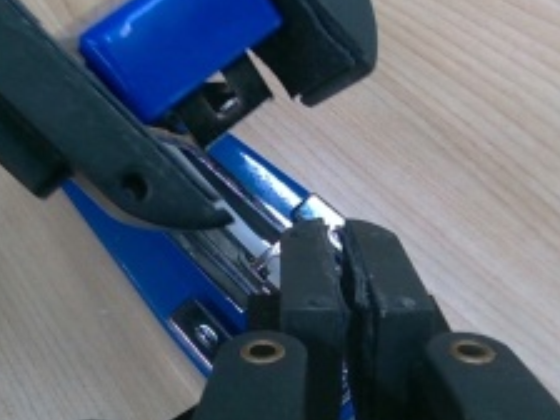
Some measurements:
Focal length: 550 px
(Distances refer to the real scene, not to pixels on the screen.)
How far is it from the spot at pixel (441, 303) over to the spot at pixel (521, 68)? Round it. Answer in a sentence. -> The spot at pixel (521, 68) lies at a distance from the spot at pixel (441, 303) of about 9 centimetres.
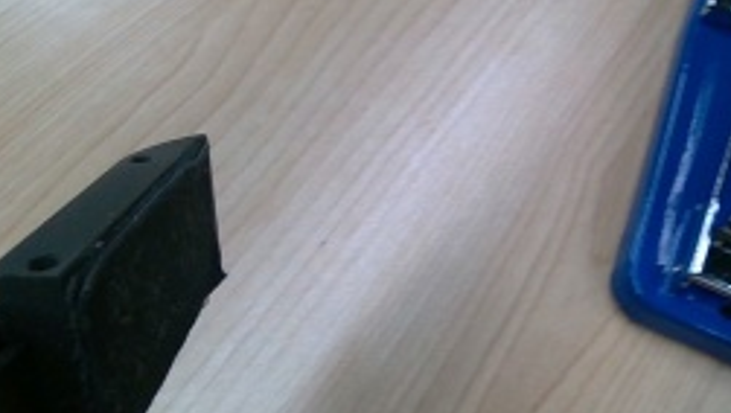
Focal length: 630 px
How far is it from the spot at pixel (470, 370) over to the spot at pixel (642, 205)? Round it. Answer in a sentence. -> The spot at pixel (642, 205) lies at a distance from the spot at pixel (470, 370) of about 6 centimetres.
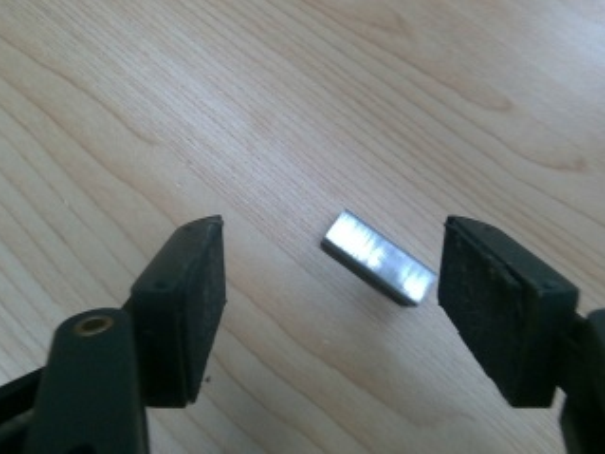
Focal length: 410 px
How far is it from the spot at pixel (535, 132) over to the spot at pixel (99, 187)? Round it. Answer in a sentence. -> The spot at pixel (99, 187) lies at a distance from the spot at pixel (535, 132) of about 15 centimetres.
